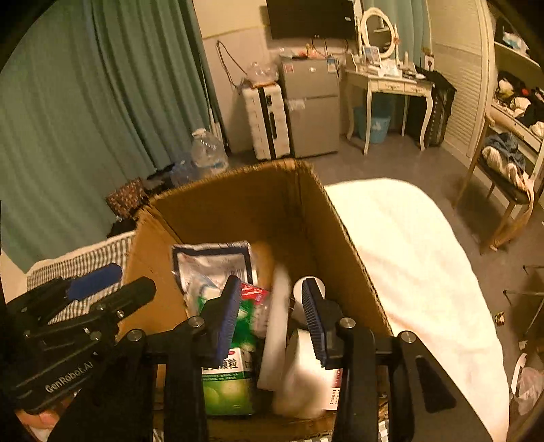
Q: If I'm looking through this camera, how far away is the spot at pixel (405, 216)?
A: 0.35 metres.
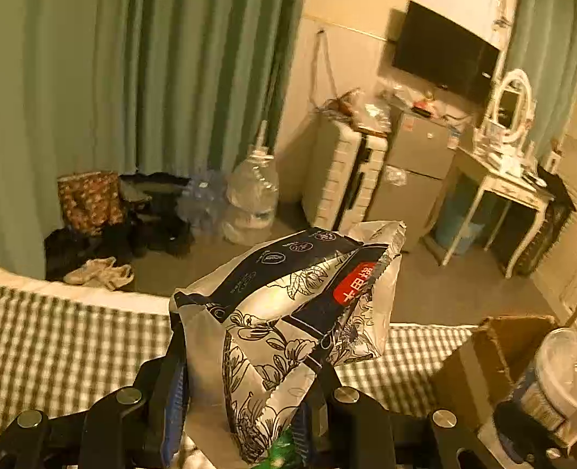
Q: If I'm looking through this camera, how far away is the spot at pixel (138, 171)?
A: 1.91 metres.
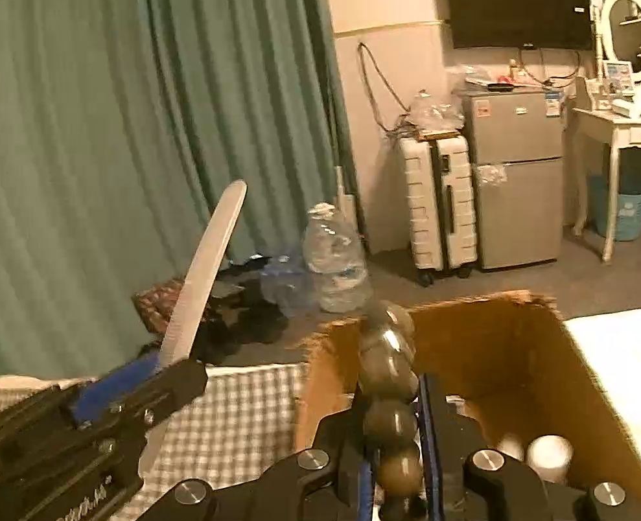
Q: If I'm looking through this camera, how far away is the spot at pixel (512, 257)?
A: 1.62 metres.
